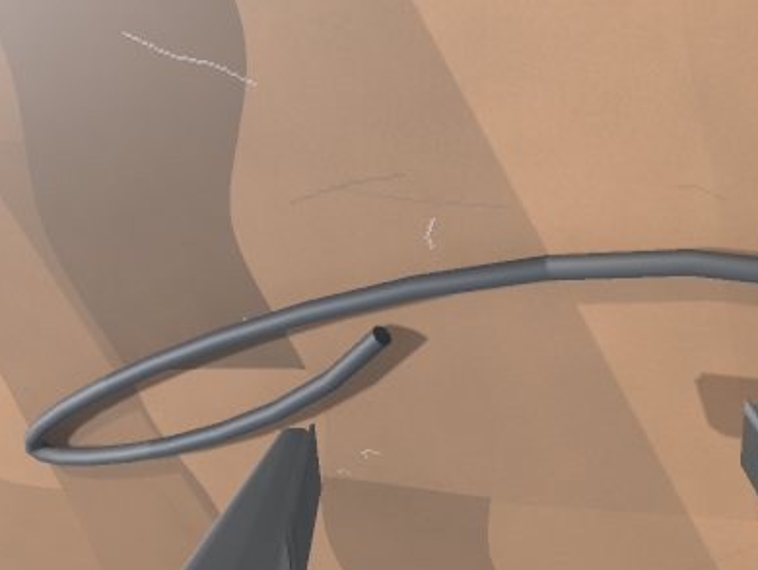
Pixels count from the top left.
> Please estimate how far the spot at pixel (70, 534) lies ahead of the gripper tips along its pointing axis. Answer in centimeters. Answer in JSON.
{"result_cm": 6.9}
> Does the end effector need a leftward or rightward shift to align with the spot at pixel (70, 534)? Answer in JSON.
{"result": "left"}
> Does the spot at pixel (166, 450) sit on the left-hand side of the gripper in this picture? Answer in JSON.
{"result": true}
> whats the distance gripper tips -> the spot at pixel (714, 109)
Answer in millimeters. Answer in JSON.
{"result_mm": 60}
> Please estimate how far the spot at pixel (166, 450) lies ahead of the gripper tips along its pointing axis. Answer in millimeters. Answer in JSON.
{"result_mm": 46}
